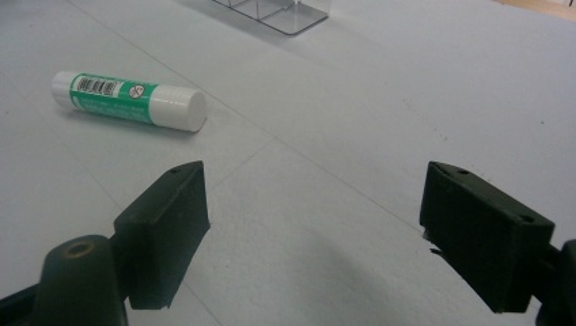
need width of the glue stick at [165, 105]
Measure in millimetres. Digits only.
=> 23
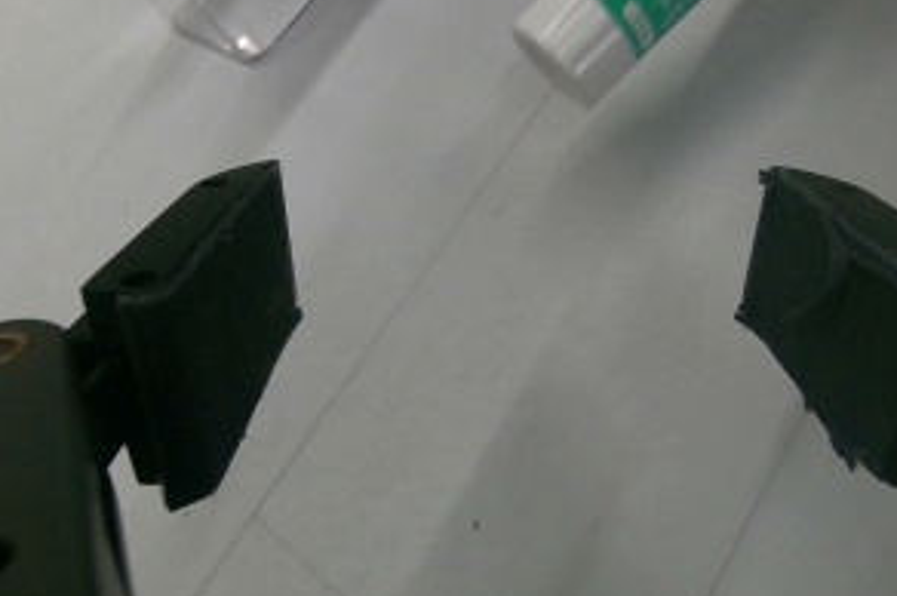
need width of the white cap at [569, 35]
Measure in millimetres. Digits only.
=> 24
